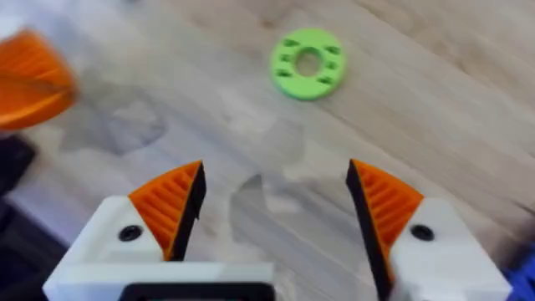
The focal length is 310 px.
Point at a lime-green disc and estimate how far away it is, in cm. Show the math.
Location: (307, 40)
Edge pixels: (271, 64), (344, 64)
Apparent size = 344 - 271 = 73 px
True size: about 8.9 cm
Distance = focal length * true size / apparent size = 310 * 8.9 / 73 = 37.8 cm
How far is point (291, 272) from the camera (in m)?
0.376
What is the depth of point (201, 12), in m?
0.392
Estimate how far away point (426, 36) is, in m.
0.381
